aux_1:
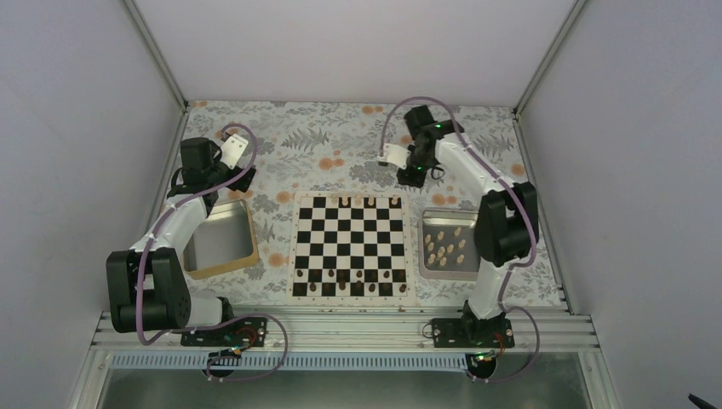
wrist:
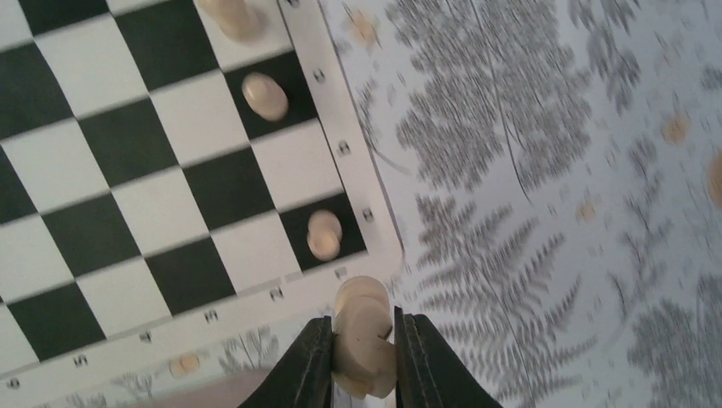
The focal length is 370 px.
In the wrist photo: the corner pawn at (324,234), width 0.7 inches.
